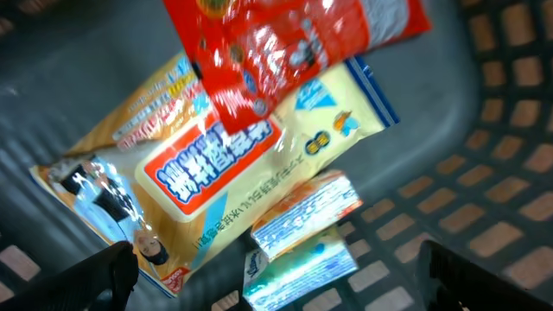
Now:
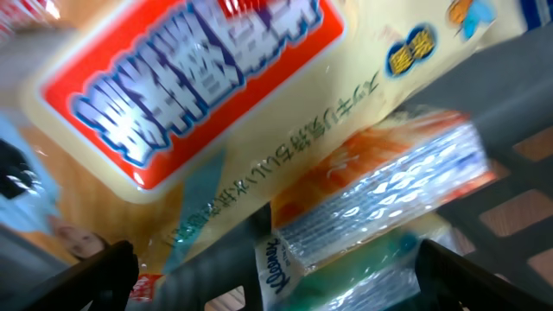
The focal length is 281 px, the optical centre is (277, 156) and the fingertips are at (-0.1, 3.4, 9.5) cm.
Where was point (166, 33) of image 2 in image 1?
[201, 140]
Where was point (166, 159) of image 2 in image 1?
[198, 198]
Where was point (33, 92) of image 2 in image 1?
[141, 168]
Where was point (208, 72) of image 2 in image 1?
[220, 156]
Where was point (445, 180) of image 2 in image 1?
[337, 205]
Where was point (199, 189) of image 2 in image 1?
[213, 214]
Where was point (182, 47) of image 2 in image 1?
[208, 146]
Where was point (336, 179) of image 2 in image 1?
[283, 206]
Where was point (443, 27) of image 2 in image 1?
[332, 131]
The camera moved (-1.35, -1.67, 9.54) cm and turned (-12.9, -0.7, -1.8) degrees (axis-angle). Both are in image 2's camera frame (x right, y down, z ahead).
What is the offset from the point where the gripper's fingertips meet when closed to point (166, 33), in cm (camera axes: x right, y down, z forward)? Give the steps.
In image 1: (201, 140)
Lens distortion: small
Without the rotation = (201, 140) rotated by (12.9, 0.7, 1.8) degrees = (203, 72)
Shift in y = 72 - 33 = 39 px
Pixels from centre = 72 - 156 = -84 px
Depth = (focal length · move down - pixels from centre · move ahead) / shift = (281 · (-1.67) - (-84) · 9.54) / 39 = (-469.27 - (-801.36)) / 39 = 332.09 / 39 = 8.5 cm
Right of the camera = (x - centre x) · depth / focal length = (166 - 277) · 8.5 / 281 = -3.4 cm
Down from the camera = (y - centre y) · depth / focal length = (33 - 156) · 8.5 / 281 = -3.7 cm
From the fingertips = (right, down, depth) - fingertips = (-3.4, -3.7, 8.5) - (-0.1, 3.4, 9.5) = (-3.3, -7.1, -1.0) cm
Would closing now pinch that exact spot? no
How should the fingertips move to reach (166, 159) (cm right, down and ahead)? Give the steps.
In image 1: (198, 198)
Lens distortion: small
Without the rotation = (198, 198) rotated by (12.9, 0.7, 1.8) degrees = (202, 132)
Shift in x = 202 - 166 = 36 px
Pixels from centre = 202 - 277 = -75 px
Depth = (focal length · move right - pixels from centre · move ahead) / shift = (281 · (-1.35) - (-75) · 9.54) / 36 = (-379.35 - (-715.5)) / 36 = 336.15 / 36 = 9.3 cm
Right of the camera = (x - centre x) · depth / focal length = (166 - 277) · 9.3 / 281 = -3.7 cm
Down from the camera = (y - centre y) · depth / focal length = (159 - 156) · 9.3 / 281 = 0.1 cm
From the fingertips = (right, down, depth) - fingertips = (-3.7, 0.1, 9.3) - (-0.1, 3.4, 9.5) = (-3.6, -3.3, -0.2) cm
Would closing now pinch that exact spot? no
